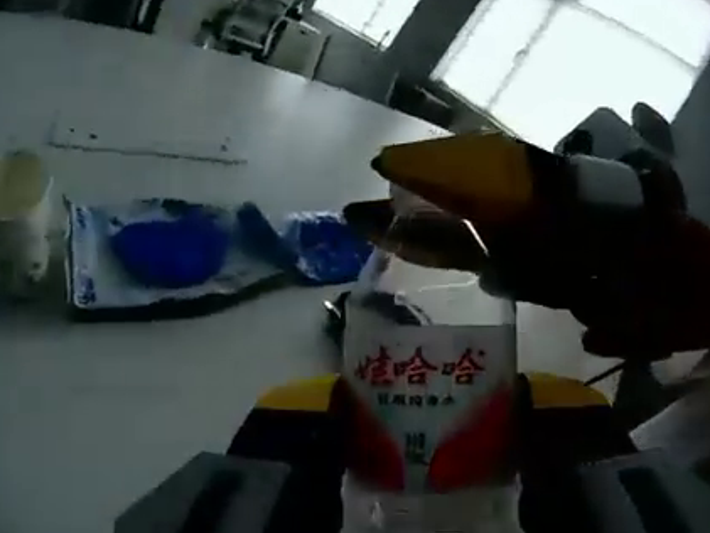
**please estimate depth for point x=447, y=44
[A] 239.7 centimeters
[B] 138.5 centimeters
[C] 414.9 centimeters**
[A]

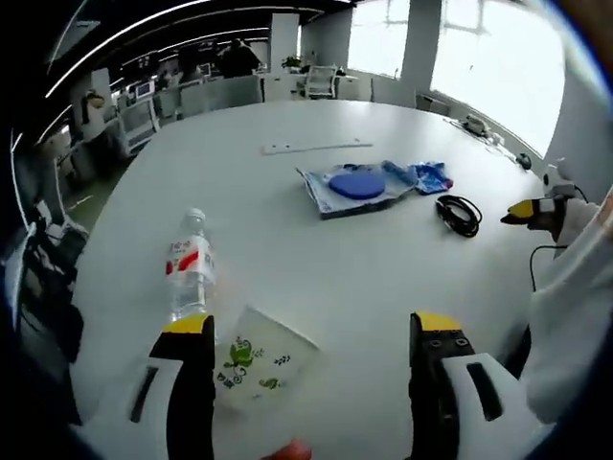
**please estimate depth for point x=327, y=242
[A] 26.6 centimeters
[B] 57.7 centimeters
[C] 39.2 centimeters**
[A]

